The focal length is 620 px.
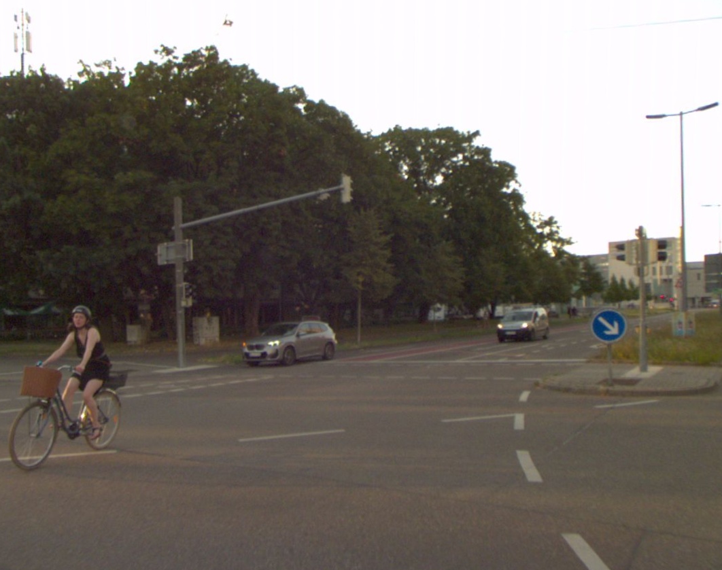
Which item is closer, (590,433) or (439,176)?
(590,433)

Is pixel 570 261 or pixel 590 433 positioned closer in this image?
pixel 590 433

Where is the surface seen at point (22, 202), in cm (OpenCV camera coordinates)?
(-1385, -335, 2414)

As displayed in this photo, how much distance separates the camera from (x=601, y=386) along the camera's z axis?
12638mm

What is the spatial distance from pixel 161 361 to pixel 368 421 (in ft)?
58.8

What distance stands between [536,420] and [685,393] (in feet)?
12.3

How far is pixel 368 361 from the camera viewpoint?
77.4 feet

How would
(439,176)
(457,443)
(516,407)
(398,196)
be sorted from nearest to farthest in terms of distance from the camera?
(457,443)
(516,407)
(398,196)
(439,176)

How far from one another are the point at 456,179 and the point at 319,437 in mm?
47687

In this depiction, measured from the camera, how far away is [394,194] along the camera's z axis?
39.4m

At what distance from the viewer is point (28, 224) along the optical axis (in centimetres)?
2690

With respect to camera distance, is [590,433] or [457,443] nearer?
[457,443]

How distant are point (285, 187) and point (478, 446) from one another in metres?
24.4

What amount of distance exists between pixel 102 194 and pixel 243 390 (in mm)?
14704

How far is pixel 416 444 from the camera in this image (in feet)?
26.0

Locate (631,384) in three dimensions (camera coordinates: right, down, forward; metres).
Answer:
(5.49, 2.09, 13.26)

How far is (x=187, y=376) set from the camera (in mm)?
20076

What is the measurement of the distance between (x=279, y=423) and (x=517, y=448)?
366 centimetres

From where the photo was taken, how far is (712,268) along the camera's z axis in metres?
49.3

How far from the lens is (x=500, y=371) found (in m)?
17.8

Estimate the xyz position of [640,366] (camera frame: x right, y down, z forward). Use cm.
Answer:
(733, 221, 1721)

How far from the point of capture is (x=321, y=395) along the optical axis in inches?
532

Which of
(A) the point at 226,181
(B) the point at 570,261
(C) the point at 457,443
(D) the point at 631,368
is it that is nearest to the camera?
(C) the point at 457,443
